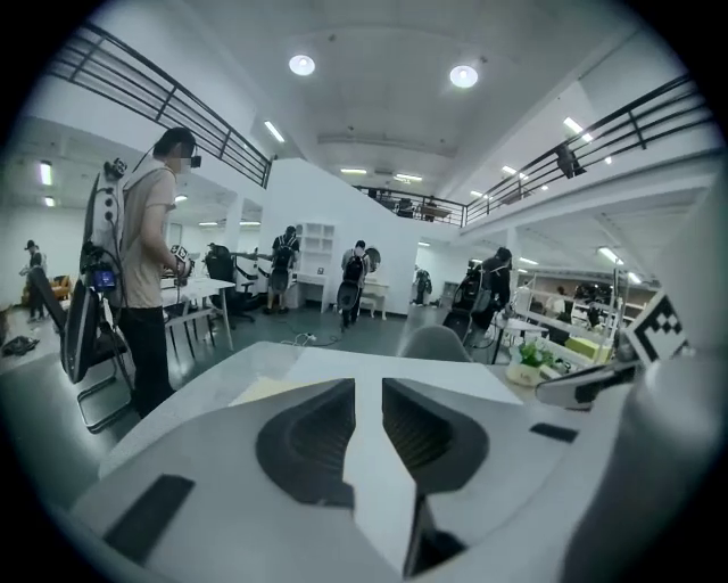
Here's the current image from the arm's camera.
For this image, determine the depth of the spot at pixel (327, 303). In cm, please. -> Roughly 366.8 cm.
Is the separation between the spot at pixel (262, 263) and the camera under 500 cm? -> yes
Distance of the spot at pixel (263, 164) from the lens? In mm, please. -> It's 3437 mm away.
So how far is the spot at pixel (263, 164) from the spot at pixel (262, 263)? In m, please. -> Just about 2.725 m.
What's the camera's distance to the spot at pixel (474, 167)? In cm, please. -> It's roughly 398.2 cm from the lens.
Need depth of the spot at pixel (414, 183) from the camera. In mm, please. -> Its depth is about 5393 mm.
